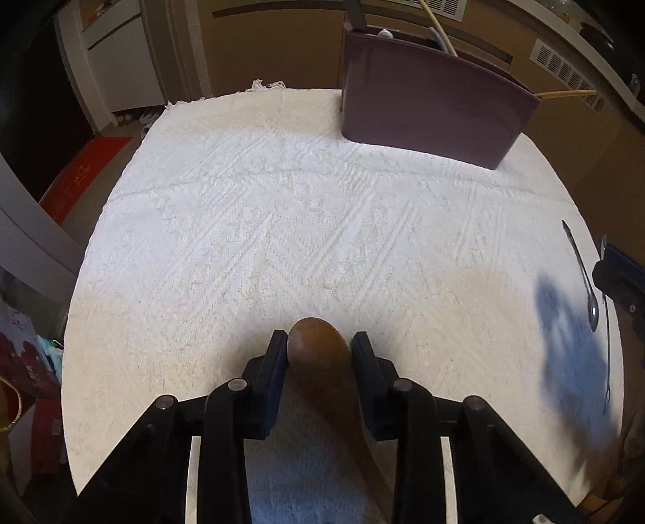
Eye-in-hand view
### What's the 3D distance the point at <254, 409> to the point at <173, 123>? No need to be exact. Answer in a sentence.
The 3D distance between the point at <254, 409> and the point at <173, 123> comes to 32 cm.

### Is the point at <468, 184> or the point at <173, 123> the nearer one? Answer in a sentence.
Depth-wise, of the point at <468, 184> and the point at <173, 123>, the nearer is the point at <468, 184>.

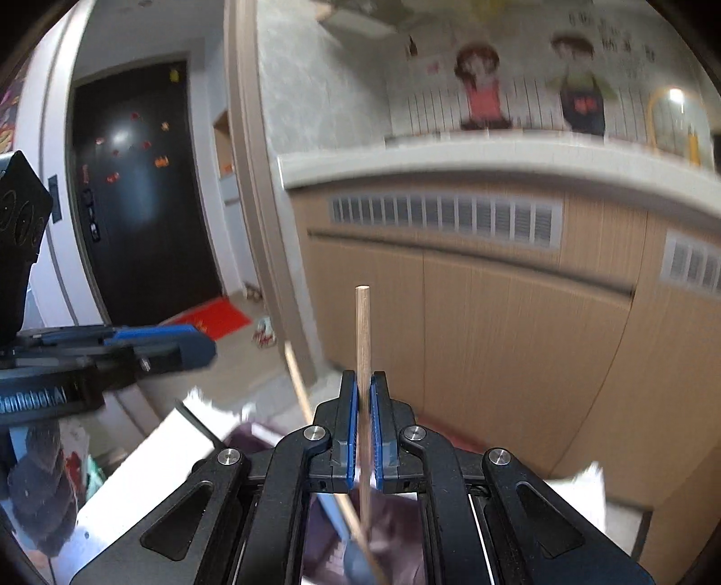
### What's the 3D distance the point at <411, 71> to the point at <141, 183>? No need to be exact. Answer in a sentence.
The 3D distance between the point at <411, 71> and the point at <141, 183> comes to 201 cm.

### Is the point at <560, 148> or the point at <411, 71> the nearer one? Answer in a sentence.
Depth-wise, of the point at <560, 148> and the point at <411, 71>, the nearer is the point at <560, 148>.

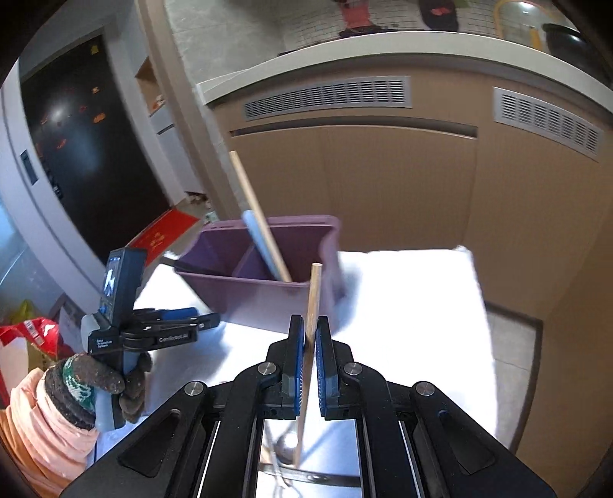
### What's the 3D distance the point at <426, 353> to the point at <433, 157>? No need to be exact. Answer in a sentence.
The 3D distance between the point at <426, 353> and the point at <433, 157> comes to 47 cm.

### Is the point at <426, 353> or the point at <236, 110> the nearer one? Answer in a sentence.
Depth-wise, of the point at <426, 353> and the point at <236, 110>, the nearer is the point at <426, 353>.

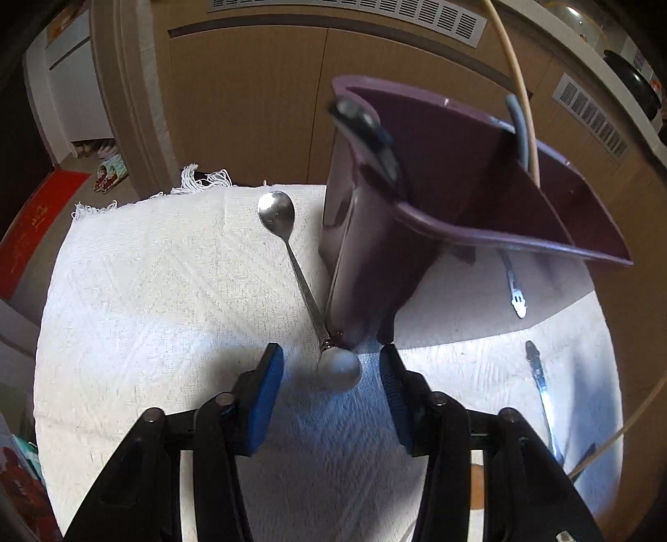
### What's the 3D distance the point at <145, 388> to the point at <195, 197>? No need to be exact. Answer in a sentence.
The 3D distance between the point at <145, 388> and the point at <195, 197> comes to 14 cm.

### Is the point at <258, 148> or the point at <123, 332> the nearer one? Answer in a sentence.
Depth-wise, of the point at <258, 148> and the point at <123, 332>, the nearer is the point at <123, 332>.

